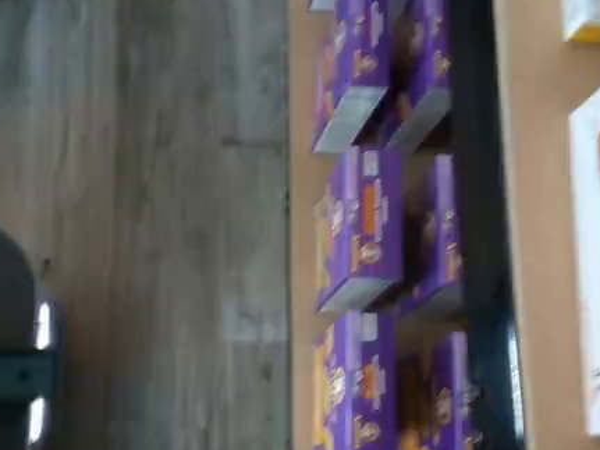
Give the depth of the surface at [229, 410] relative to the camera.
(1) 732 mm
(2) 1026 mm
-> (2)
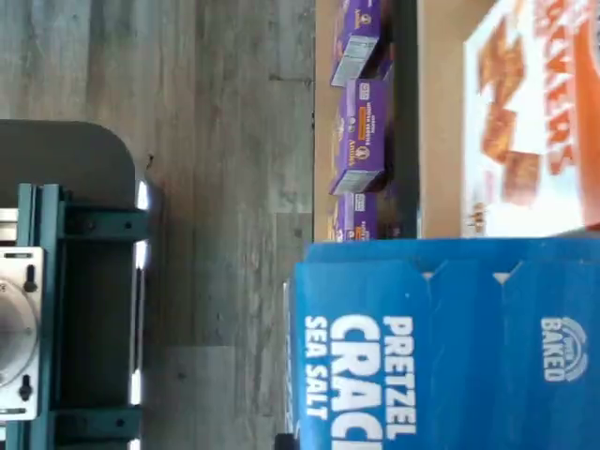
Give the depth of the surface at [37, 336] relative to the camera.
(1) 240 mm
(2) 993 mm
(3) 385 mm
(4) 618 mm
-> (4)
